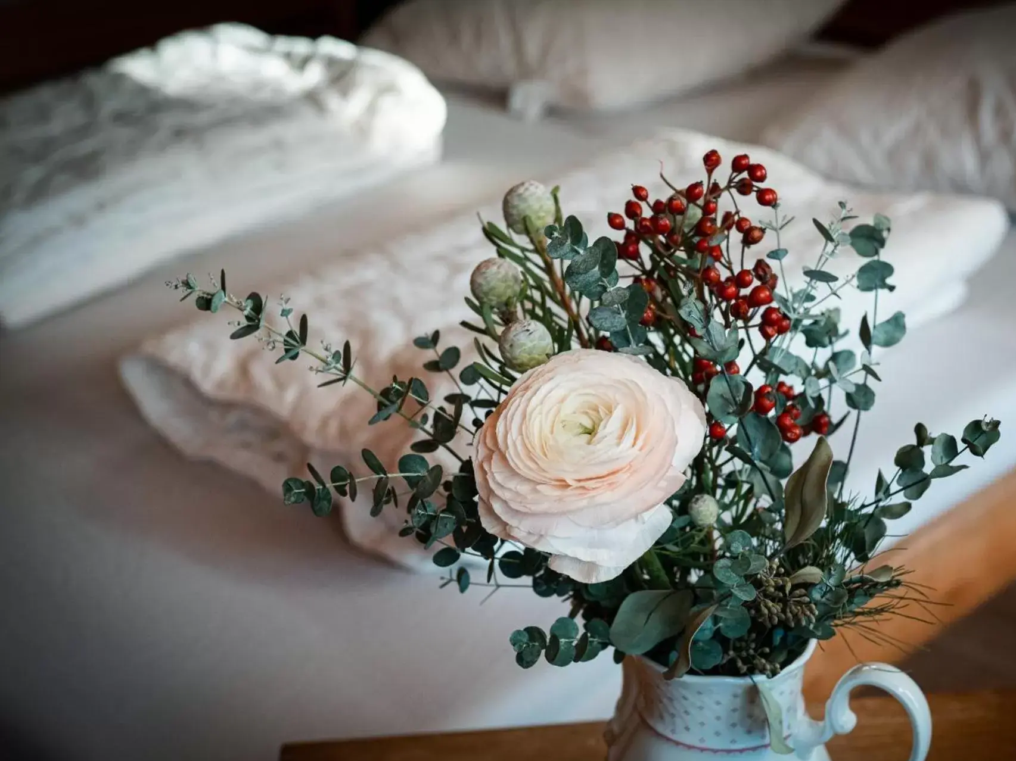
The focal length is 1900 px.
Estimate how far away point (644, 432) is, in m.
0.751
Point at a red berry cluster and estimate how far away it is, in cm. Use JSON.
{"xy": [709, 265], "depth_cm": 83.2}
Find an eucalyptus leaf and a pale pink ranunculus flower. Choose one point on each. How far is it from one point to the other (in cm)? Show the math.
Eucalyptus leaf: pixel (807, 496), depth ≈ 82.4 cm
Pale pink ranunculus flower: pixel (586, 459), depth ≈ 74.5 cm
Difference in the image plane ≈ 9.7 cm
Depth difference = 82.4 − 74.5 = 7.9 cm
Total distance = √(difference in the image plane² + depth difference²) = √(9.7² + 7.9²) = 12.5 cm
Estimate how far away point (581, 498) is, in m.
0.743
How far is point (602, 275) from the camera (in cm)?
80.9
